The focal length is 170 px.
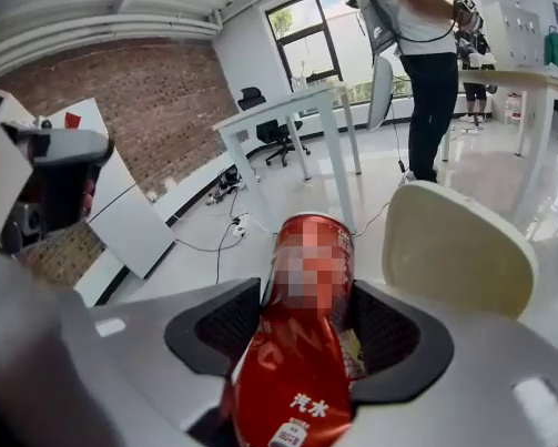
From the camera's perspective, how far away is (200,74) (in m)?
2.05

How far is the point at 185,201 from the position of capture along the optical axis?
2234mm

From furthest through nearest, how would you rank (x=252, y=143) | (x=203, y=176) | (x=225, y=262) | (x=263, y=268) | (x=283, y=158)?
(x=252, y=143) → (x=203, y=176) → (x=283, y=158) → (x=225, y=262) → (x=263, y=268)

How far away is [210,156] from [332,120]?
2.49m

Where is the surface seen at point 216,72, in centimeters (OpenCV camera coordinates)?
(-125.6, -263.1, 228.1)

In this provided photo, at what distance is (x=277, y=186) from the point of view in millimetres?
1650

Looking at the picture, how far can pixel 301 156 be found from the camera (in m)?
1.41

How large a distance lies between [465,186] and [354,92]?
2518 mm

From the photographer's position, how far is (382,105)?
0.59 meters

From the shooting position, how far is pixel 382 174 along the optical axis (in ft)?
3.73

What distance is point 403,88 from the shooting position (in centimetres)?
173.7

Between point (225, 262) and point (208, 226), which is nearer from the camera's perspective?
point (225, 262)

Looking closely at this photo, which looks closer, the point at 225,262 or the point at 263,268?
the point at 263,268

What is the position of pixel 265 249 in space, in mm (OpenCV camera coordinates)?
(-84, 160, 1065)

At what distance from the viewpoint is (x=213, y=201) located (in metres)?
2.02

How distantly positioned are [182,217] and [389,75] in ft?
8.07

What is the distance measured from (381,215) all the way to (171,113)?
2.73 m

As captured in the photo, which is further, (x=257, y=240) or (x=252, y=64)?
(x=252, y=64)

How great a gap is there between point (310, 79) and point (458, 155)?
2648 mm

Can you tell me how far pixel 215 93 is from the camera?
93.17 inches

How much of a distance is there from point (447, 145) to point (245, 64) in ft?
10.86

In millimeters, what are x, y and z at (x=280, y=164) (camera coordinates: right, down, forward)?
(1, -783, 2155)

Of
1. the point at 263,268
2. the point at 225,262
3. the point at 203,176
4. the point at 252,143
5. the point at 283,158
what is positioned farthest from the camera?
the point at 252,143
